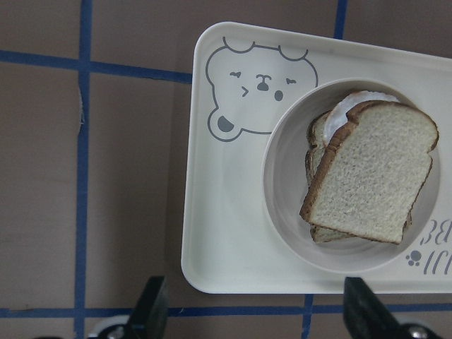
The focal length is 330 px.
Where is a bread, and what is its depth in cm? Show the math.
Pixel: (374, 167)
Edges: (347, 232), (400, 104)
Span in pixels = sqrt((400 - 347)^2 + (232 - 104)^2) = 139 px
Actual span: about 12.7 cm
Depth = focal length * actual span / span in pixels = 330 * 12.7 / 139 = 30.2 cm
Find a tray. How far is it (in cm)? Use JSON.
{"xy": [253, 70], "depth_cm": 34.2}
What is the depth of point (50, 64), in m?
0.32
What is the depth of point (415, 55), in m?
0.35
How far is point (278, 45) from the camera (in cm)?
33.8
